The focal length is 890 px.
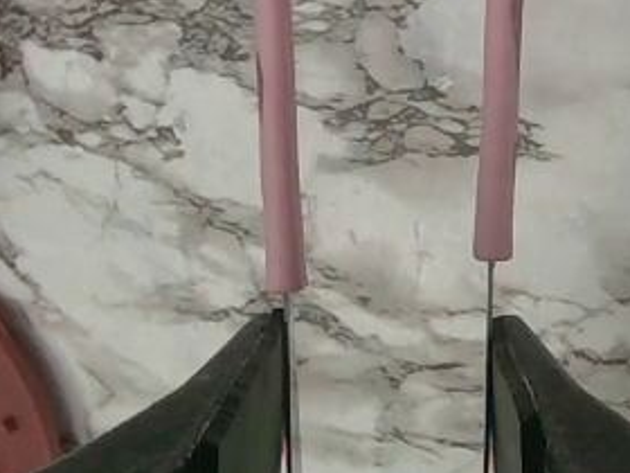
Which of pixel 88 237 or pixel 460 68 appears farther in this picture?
pixel 88 237

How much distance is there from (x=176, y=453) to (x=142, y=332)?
24.6cm

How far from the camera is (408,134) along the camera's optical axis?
262 mm

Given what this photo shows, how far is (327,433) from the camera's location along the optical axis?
30.7 centimetres

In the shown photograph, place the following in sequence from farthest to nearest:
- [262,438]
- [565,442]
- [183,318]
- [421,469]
[183,318] > [421,469] > [262,438] > [565,442]

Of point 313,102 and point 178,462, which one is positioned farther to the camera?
point 313,102

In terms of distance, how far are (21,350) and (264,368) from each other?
0.252 metres

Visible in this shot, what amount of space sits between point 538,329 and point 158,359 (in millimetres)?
143

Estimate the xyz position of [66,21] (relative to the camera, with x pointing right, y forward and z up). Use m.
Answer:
(-0.082, 0.305, 0.072)

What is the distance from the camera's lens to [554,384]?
0.104 meters

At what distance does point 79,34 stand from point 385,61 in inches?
4.33

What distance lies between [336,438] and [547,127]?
0.132 meters

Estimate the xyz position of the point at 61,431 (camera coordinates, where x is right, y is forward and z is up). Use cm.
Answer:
(-9.8, 36.4, -7.7)

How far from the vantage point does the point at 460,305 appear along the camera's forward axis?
27.0 centimetres

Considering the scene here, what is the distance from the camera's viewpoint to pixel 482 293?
26.6cm

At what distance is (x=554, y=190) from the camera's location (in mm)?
246

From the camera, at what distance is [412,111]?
25.9 cm

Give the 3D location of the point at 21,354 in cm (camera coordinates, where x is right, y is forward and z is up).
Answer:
(-10.8, 34.6, -4.4)

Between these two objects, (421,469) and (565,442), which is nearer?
(565,442)

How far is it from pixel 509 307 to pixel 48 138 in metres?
0.172

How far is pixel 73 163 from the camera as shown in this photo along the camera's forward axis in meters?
0.322

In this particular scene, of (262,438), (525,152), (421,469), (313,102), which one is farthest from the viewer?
(421,469)

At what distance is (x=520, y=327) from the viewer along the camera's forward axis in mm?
132
